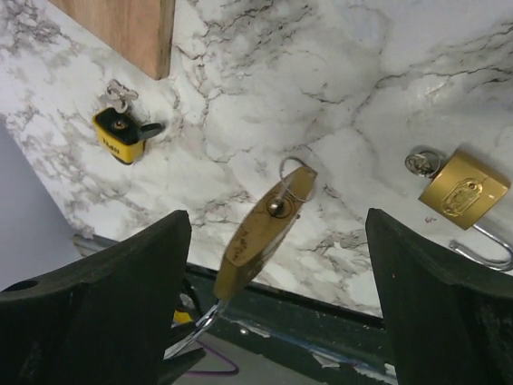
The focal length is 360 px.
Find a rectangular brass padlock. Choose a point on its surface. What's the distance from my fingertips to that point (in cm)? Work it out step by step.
Where the fingertips would meet: at (277, 216), depth ~ 14.9 cm
Rectangular brass padlock: at (466, 189), depth ~ 18.4 cm
Ahead = object depth - fingertip depth = 18.4 - 14.9 = 3.5 cm
Right of the fingertips ~ 9.7 cm
Down from the fingertips ~ -0.9 cm
Total distance = sqrt(ahead**2 + right**2 + down**2) = sqrt(3.5**2 + 9.7**2 + (-0.9)**2) = 10.4 cm
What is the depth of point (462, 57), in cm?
16.4
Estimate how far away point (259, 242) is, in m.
0.157
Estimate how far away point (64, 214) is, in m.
0.668
